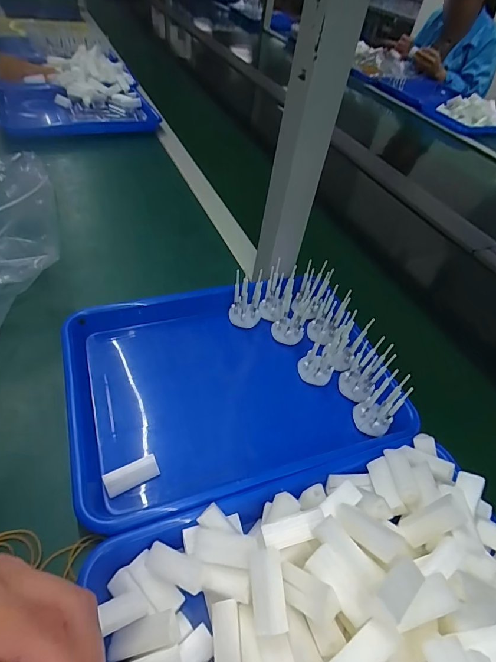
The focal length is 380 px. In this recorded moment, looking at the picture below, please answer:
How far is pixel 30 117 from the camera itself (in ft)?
3.100

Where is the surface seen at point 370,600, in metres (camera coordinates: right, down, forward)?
(0.071, 0.156, 0.221)

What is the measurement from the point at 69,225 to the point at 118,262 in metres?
0.121

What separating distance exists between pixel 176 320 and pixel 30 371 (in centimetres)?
16.6

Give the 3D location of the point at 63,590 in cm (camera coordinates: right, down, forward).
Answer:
(-8.3, 11.7, 17.0)

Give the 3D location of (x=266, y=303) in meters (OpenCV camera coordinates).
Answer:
(0.024, -0.034, 0.488)

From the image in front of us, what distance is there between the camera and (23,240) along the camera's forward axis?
470 millimetres

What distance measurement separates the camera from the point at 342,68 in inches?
14.19

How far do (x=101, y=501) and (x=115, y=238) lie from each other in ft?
1.368

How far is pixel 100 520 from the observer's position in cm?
28.5

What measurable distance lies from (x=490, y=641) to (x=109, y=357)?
388 millimetres

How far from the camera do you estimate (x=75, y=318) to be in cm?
42.5

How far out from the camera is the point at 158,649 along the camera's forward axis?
235mm

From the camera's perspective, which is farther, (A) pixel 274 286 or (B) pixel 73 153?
(B) pixel 73 153

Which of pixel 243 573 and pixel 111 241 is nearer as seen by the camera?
pixel 243 573

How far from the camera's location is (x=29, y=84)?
3.096ft

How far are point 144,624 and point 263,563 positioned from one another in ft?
0.291

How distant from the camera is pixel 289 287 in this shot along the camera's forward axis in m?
0.449

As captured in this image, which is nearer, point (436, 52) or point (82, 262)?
point (82, 262)

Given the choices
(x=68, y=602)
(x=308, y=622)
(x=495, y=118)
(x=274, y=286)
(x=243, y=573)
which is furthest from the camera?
(x=495, y=118)

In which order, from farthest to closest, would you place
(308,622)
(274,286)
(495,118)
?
(495,118)
(274,286)
(308,622)

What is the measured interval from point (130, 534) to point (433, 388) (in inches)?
65.72

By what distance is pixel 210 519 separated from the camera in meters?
0.284
